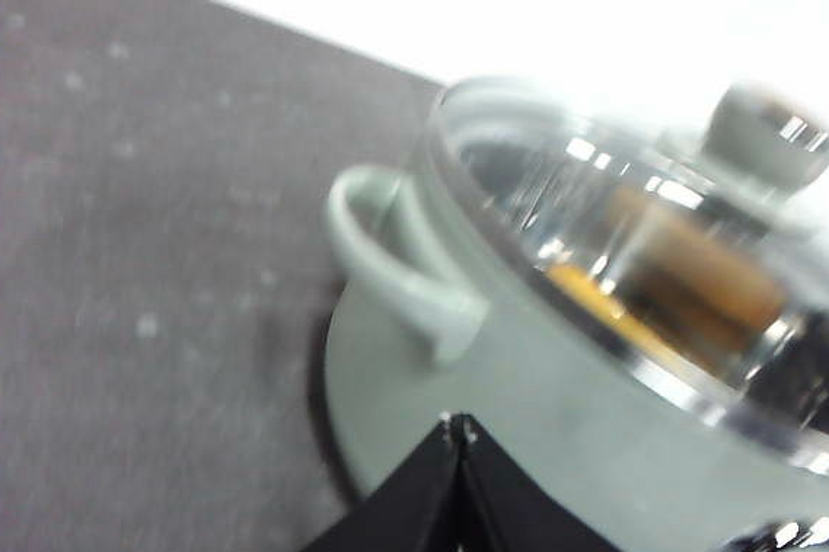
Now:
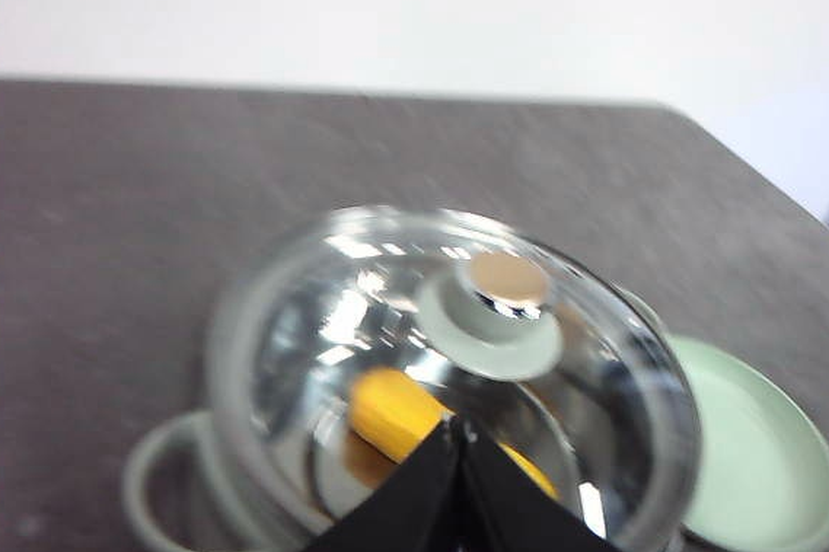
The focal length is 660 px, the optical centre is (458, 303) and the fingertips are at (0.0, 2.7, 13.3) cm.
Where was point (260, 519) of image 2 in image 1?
[469, 272]
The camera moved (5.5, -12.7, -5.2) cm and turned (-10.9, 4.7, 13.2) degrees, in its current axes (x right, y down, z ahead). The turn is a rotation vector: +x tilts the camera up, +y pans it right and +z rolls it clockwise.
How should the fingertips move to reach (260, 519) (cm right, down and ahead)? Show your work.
Match in image 1: (469, 272)
Lens distortion: small
With the camera's turn undone = (469, 272) rotated by (10.9, -4.7, -13.2) degrees = (392, 149)
Shift in y = 149 - 519 = -370 px
Pixels from centre = 149 - 303 = -154 px
Depth = (focal length × move down - pixels from centre × move ahead) / shift = (660 × (-12.7) - (-154) × (-5.2)) / (-370) = (-8382 - 800.8) / (-370) = -9182.8 / (-370) = 24.8 cm
Right of the camera = (x - centre x) × depth / focal length = (260 - 458) × 24.8 / 660 = -7.4 cm
Down from the camera = (y - centre y) × depth / focal length = (519 - 303) × 24.8 / 660 = 8.1 cm
Offset = (right, down, depth) - fingertips = (-7.4, 8.1, 24.8) - (0.0, 2.7, 13.3) = (-7.4, 5.4, 11.5) cm
If I closed now, would that point be between the fingertips? no
